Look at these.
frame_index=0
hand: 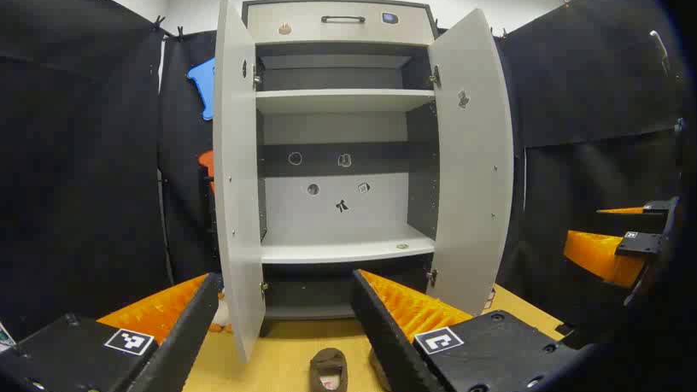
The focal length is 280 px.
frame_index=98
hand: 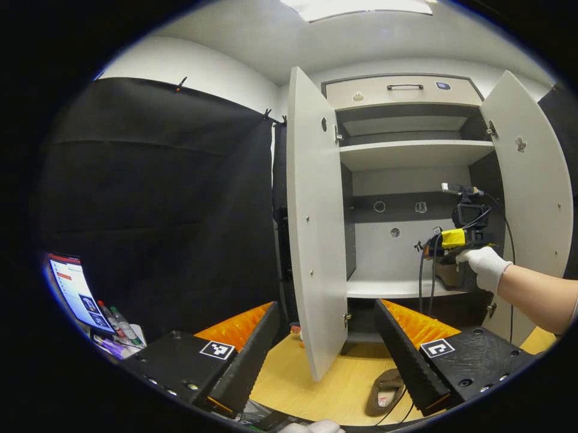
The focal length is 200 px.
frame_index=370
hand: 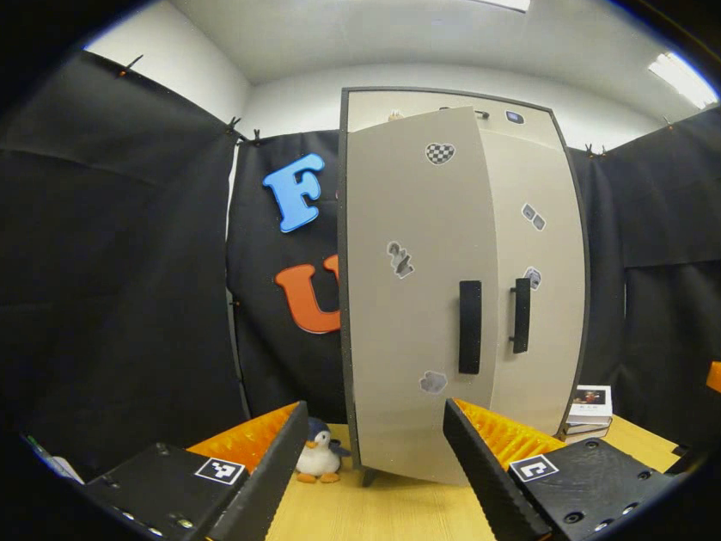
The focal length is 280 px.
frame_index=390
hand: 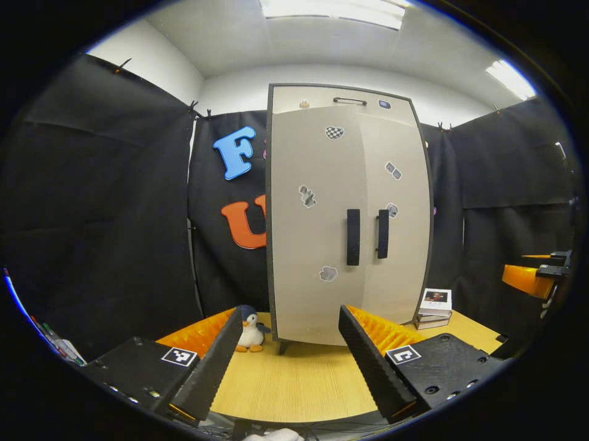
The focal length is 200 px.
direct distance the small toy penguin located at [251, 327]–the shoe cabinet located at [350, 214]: 600 mm
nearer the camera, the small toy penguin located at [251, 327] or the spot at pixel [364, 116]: the spot at pixel [364, 116]
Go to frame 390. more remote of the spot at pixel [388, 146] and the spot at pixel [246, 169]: the spot at pixel [246, 169]
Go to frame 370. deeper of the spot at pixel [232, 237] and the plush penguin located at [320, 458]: the spot at pixel [232, 237]
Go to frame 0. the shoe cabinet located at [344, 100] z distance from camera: 702 mm
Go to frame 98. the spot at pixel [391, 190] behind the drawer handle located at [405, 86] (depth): 269 mm
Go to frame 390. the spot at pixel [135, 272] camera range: 664 mm
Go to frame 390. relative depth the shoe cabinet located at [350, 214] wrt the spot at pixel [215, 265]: -696 mm
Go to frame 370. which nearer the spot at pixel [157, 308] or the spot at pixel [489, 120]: the spot at pixel [489, 120]
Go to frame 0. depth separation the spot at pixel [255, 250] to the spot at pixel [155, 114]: 423 mm
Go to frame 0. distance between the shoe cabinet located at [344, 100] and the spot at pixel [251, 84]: 261 mm
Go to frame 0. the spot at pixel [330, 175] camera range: 930 mm
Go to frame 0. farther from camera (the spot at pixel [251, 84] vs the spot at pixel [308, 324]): the spot at pixel [308, 324]
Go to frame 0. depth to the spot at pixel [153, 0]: 1114 mm
